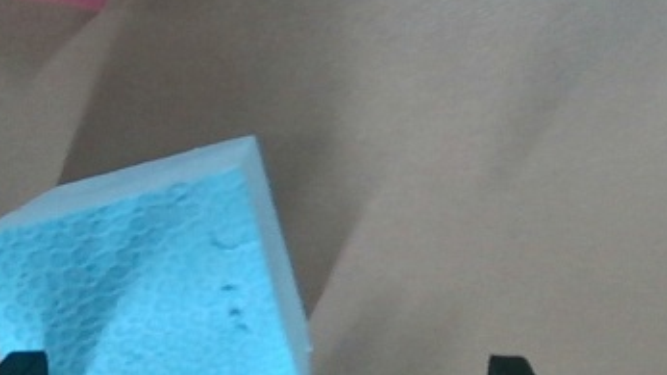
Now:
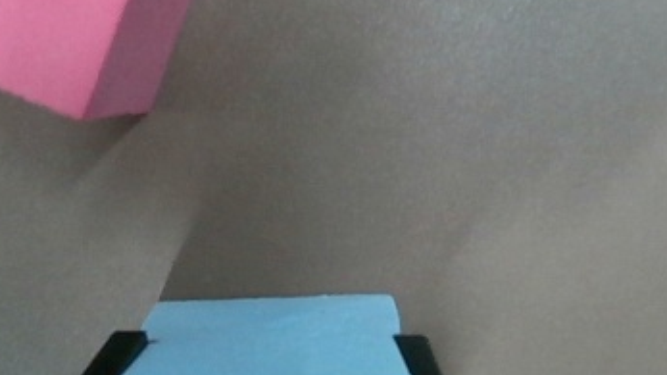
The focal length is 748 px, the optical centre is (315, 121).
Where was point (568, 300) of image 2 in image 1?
[476, 181]
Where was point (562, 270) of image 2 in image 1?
[471, 154]
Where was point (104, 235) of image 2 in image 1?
[62, 122]
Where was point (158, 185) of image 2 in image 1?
[109, 77]
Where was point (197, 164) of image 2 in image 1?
[143, 58]
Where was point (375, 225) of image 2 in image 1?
[304, 113]
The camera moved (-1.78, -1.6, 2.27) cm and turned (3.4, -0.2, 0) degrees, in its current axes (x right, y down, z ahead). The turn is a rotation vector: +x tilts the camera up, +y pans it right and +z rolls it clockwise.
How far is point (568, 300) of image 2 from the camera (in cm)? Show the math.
In image 1: (476, 181)
Lens distortion: small
Corrected for the turn = (476, 181) rotated by (-3.4, 0.2, 0) degrees = (480, 226)
Shift in x = 480 − 568 = -88 px
Pixels from centre = 480 − 315 = 165 px
Depth = (focal length × move right − pixels from centre × move ahead) ÷ shift = (748 × (-1.78) − 165 × 2.27) ÷ (-88) = (-1331.44 − 374.55) ÷ (-88) = -1705.99 ÷ (-88) = 19.4 cm
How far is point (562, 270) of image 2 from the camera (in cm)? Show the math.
In image 1: (471, 154)
Lens distortion: small
Corrected for the turn = (471, 154) rotated by (-3.4, 0.2, 0) degrees = (474, 199)
Shift in x = 474 − 562 = -88 px
Pixels from centre = 474 − 315 = 159 px
Depth = (focal length × move right − pixels from centre × move ahead) ÷ shift = (748 × (-1.78) − 159 × 2.27) ÷ (-88) = (-1331.44 − 360.93) ÷ (-88) = -1692.37 ÷ (-88) = 19.2 cm
